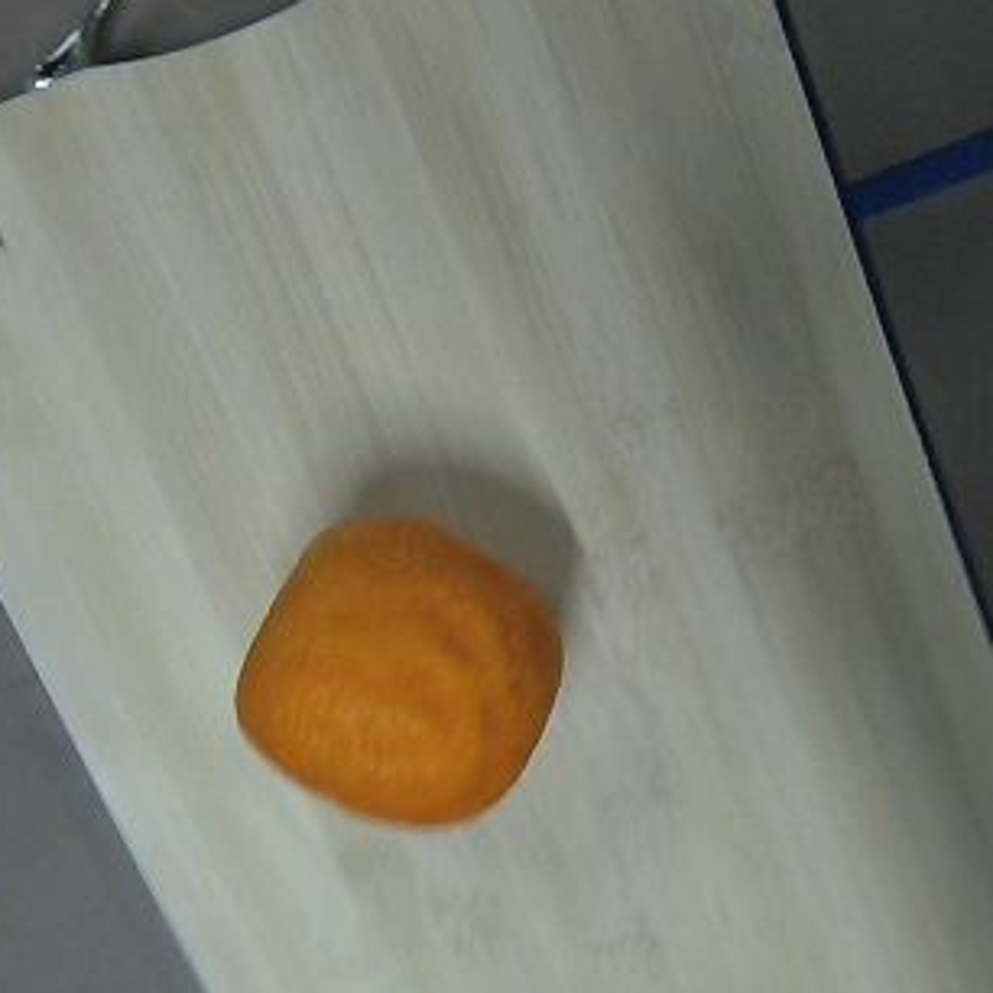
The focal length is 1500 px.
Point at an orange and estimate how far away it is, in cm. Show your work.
Pixel: (404, 666)
Edge pixels: (273, 607), (537, 739)
Apparent span = sqrt((537 - 273)**2 + (739 - 607)**2) = 295 px
True span ~ 6.4 cm
Depth = focal length * true span / apparent span = 1500 * 6.4 / 295 = 32.5 cm
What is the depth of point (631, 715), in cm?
38.4
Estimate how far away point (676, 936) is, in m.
0.405
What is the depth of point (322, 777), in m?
0.328
